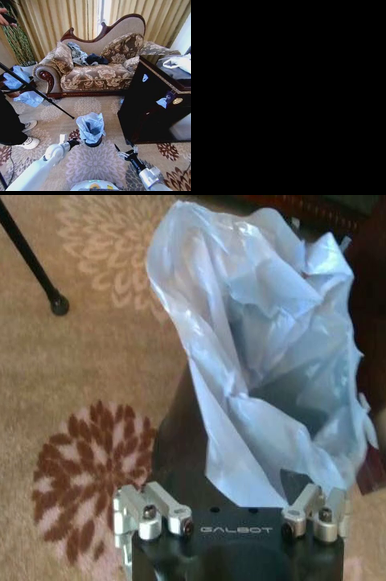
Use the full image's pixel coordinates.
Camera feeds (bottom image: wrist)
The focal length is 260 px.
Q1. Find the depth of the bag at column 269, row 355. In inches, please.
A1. 14.6in

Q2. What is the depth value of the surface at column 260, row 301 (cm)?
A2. 33.8cm

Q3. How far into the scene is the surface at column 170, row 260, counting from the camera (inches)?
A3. 10.7in

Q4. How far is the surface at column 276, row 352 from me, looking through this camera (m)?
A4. 0.369m

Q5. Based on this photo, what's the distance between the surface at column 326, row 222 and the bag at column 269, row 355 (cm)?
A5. 91.6cm

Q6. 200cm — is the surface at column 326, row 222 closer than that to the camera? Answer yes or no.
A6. yes

